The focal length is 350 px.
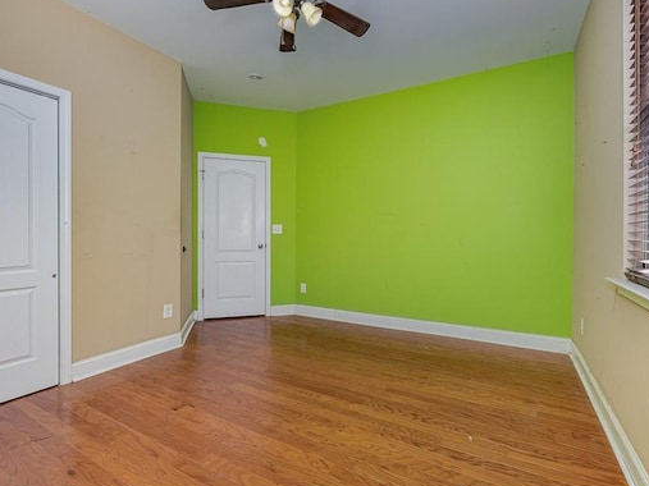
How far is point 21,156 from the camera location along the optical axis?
2438 mm

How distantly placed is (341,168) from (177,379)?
2849 millimetres

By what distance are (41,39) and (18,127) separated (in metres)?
0.64

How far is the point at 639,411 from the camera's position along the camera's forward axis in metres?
1.41

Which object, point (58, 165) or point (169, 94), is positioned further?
point (169, 94)

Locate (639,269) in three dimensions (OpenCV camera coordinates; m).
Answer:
(1.47, 0.12, 1.55)

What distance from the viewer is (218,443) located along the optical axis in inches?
73.2

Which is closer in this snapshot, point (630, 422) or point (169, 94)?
point (630, 422)

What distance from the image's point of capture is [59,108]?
2.62 m

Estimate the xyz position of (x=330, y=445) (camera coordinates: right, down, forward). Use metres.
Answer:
(0.04, 1.03, 1.79)

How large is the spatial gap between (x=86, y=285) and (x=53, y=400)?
0.80 m

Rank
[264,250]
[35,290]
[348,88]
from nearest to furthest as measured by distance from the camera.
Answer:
[35,290], [348,88], [264,250]

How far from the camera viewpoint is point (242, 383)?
102 inches

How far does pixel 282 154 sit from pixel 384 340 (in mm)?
2701

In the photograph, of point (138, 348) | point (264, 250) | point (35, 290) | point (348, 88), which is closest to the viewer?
point (35, 290)

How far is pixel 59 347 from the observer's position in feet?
8.70

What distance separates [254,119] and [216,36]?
1619mm

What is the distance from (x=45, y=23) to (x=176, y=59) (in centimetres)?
100

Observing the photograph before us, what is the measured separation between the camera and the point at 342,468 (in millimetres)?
1617

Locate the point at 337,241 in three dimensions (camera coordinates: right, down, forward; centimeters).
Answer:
(17, -2, 440)

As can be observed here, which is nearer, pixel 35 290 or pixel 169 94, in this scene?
pixel 35 290

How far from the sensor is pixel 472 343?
10.9 ft

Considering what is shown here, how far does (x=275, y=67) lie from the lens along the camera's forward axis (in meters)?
3.41
